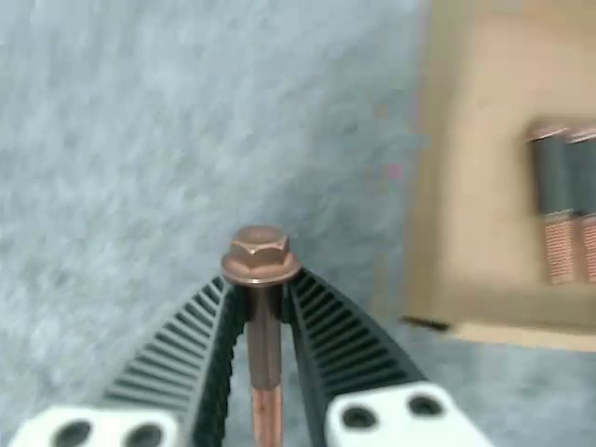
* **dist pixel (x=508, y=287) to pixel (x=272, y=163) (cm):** 12
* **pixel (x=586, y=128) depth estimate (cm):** 21
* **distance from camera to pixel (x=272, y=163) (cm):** 18
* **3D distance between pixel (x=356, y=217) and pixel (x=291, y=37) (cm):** 9
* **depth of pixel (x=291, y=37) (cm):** 19
